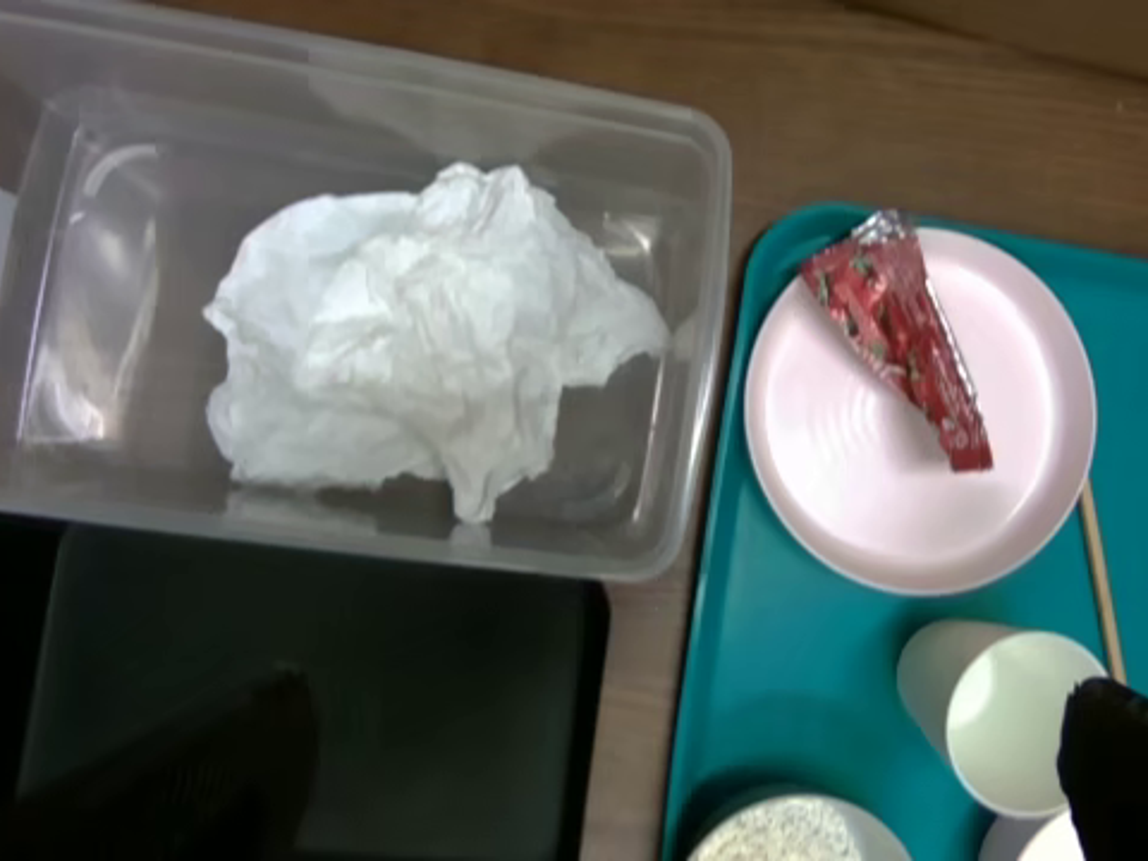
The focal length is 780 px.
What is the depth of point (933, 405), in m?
0.372
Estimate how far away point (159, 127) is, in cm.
36.2
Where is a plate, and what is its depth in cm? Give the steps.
Position in the image: (921, 527)
Edge pixels: (760, 485), (1084, 354)
Size in the image = √((1084 - 760)² + (485 - 354)²) = 349 px
Actual size ≈ 18.1 cm
Distance from the camera = focal length · actual size / size in the image = 780 · 18.1 / 349 = 40.5 cm
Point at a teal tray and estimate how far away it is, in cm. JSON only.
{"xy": [795, 721], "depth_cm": 39.6}
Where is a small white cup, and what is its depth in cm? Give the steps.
Position in the image: (991, 678)
Edge pixels: (967, 787), (1012, 631)
Size in the image = √((1012 - 967)² + (787 - 631)²) = 162 px
Actual size ≈ 6.7 cm
Distance from the camera = focal length · actual size / size in the image = 780 · 6.7 / 162 = 32.3 cm
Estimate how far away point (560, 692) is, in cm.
38.3
